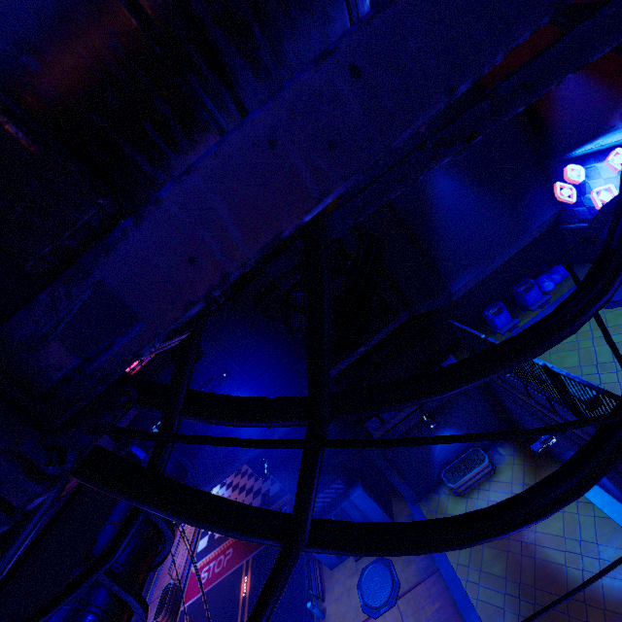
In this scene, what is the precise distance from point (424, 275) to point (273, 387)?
7.89m

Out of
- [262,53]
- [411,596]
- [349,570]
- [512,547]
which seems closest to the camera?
[262,53]

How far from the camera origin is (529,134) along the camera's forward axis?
38.5 feet

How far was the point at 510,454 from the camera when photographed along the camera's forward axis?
46.7 feet

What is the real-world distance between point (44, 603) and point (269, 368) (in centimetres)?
792

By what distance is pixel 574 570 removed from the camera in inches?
396

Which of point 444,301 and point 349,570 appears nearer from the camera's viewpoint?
point 444,301

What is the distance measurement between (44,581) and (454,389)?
634 cm

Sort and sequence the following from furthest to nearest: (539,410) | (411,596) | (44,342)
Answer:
1. (411,596)
2. (539,410)
3. (44,342)

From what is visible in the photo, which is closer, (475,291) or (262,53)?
(262,53)

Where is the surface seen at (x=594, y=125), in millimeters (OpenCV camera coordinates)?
(9309, -6083, 10219)

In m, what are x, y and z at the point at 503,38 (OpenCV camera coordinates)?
(0.34, -0.47, 0.54)

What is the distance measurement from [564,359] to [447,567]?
9.30m

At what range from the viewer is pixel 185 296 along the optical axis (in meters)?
0.58

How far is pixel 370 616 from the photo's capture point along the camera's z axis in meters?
12.8

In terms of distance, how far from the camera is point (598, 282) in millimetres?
2127

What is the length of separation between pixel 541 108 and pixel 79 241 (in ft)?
50.9

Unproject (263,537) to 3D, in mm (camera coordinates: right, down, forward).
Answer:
(-303, 1457, 1997)

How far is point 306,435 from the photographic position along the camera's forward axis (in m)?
1.81

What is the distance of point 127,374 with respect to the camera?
78.5 inches

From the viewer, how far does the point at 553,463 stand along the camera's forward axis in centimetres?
1284

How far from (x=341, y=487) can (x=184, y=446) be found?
9102 mm

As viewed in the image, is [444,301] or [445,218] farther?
[444,301]
